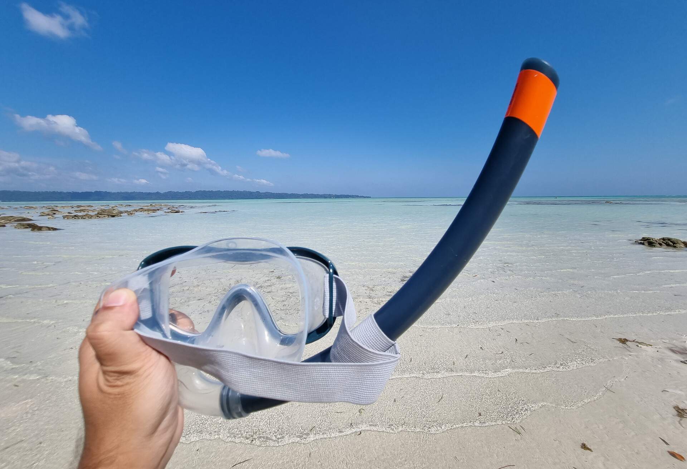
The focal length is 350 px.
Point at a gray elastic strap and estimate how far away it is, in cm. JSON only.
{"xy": [301, 378], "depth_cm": 23.4}
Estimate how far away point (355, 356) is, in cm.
23.9
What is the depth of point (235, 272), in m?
0.344
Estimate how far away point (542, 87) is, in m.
0.206
